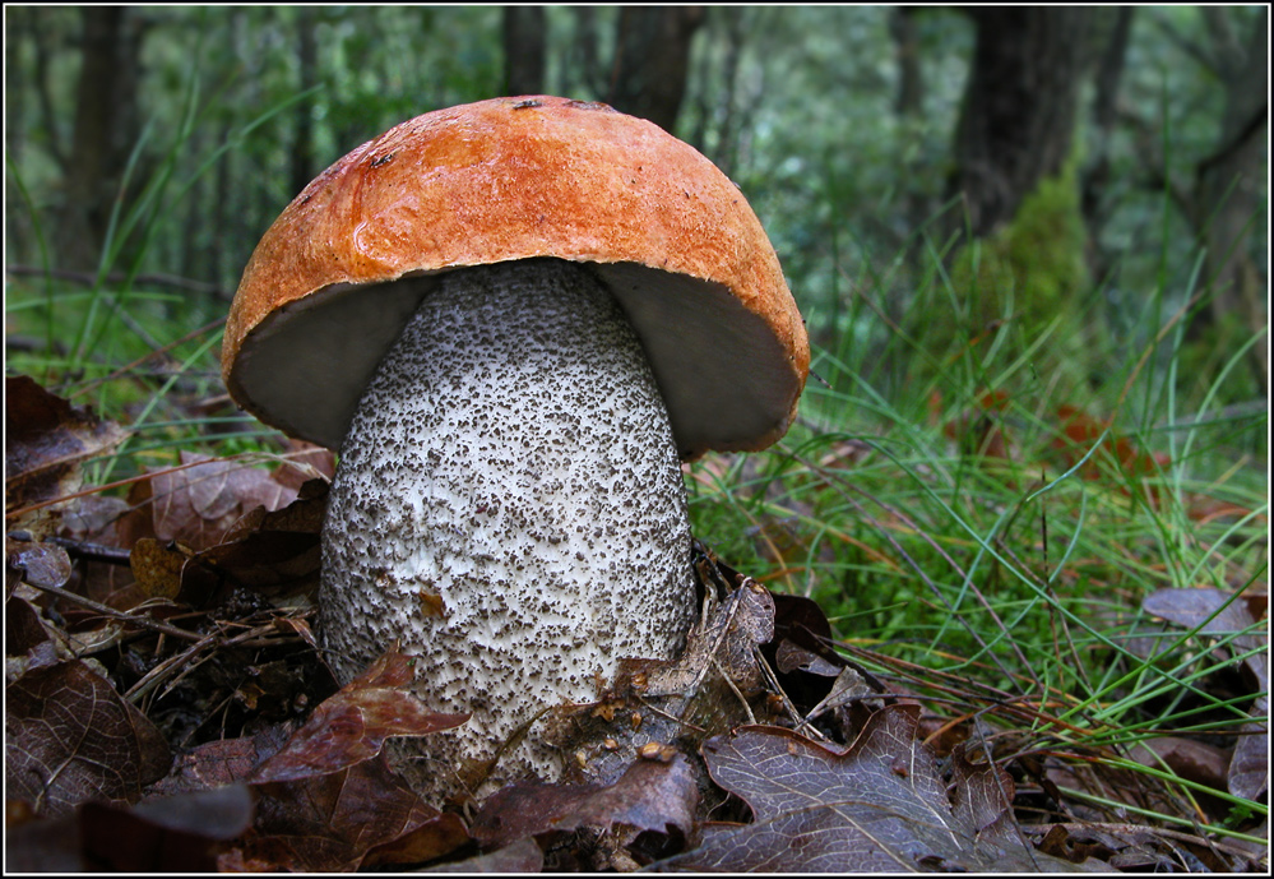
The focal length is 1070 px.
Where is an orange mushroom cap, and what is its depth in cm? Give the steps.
Location: (503, 218)
Edge pixels: (253, 259), (778, 269)
Span in the image = √((778 − 253)² + (269 − 259)²) = 525 px
Actual span ≈ 10.9 cm
Distance = focal length × actual span ÷ span in the image = 1070 × 10.9 ÷ 525 = 22.2 cm
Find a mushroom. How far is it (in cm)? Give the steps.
Location: (513, 398)
Edge pixels: (467, 776), (549, 97)
Span in the image = √((549 − 467)² + (776 − 97)²) = 684 px
Actual span ≈ 15.0 cm
Distance = focal length × actual span ÷ span in the image = 1070 × 15.0 ÷ 684 = 23.5 cm
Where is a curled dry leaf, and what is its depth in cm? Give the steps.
Location: (858, 805)
Edge pixels: (713, 778), (1073, 866)
Span in the image = √((1073 − 713)² + (866 − 778)²) = 371 px
Actual span ≈ 7.2 cm
Distance = focal length × actual span ÷ span in the image = 1070 × 7.2 ÷ 371 = 20.8 cm
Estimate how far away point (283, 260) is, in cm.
21.8
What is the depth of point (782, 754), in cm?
21.5
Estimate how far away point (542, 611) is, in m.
0.229
